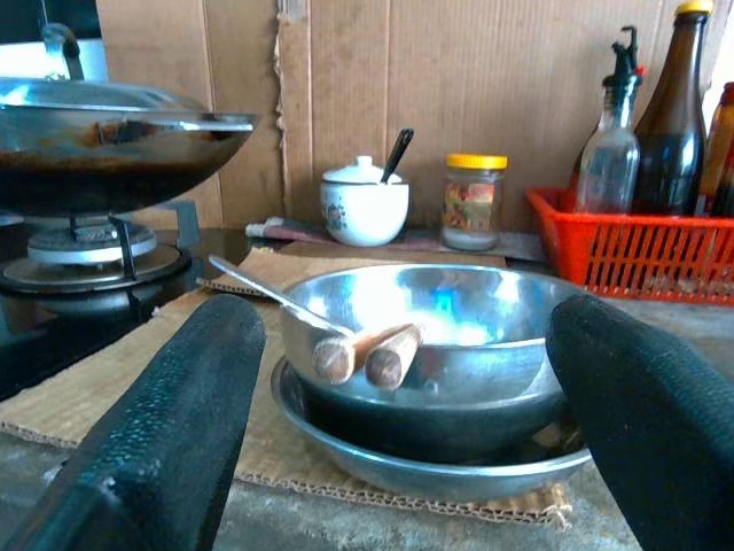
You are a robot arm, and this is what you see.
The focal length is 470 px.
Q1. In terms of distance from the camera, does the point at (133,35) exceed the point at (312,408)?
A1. Yes.

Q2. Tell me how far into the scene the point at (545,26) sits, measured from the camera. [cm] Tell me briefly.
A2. Depth: 56.3 cm.

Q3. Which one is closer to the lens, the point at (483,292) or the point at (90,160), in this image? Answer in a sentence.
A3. The nearer one is the point at (483,292).

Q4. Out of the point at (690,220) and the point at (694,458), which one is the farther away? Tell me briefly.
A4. Farther: the point at (690,220)

